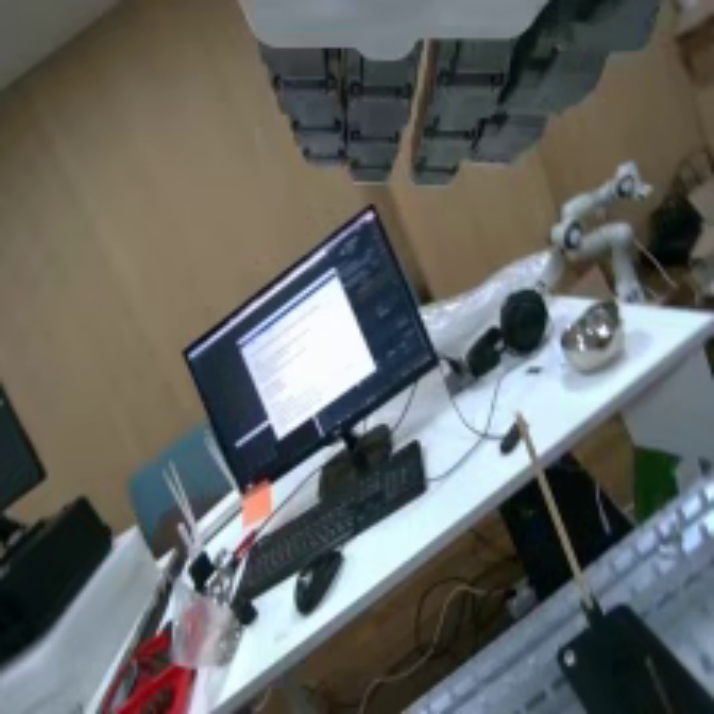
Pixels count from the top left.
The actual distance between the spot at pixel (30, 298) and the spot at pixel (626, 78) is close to 4.02 m.
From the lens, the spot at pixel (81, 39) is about 2.62 m away.
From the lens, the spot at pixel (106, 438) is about 2.88 m away.
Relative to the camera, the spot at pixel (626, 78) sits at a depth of 2.86 m.
